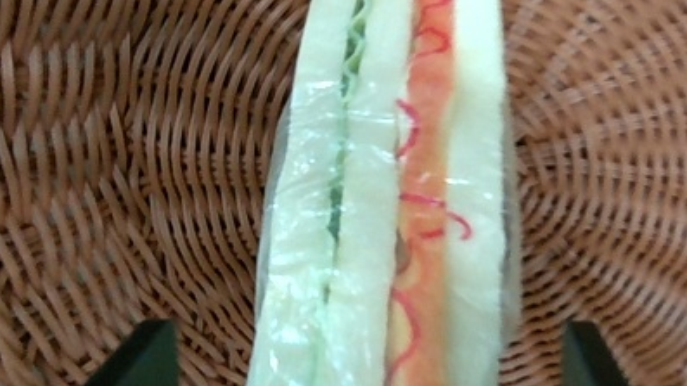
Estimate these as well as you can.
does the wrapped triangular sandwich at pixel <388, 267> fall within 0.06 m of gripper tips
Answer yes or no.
yes
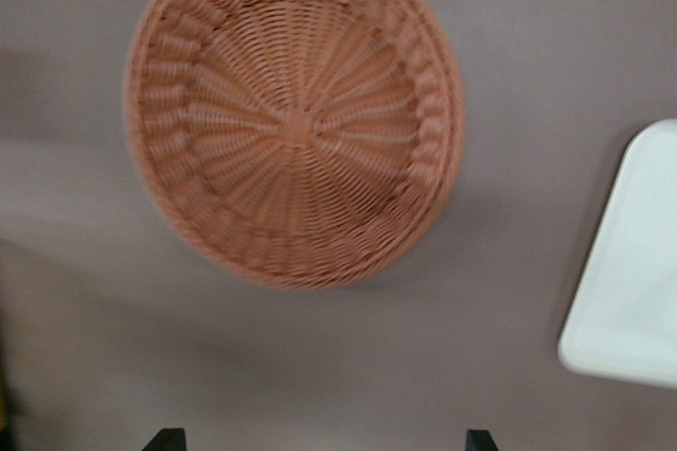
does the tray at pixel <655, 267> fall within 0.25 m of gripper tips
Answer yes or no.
no
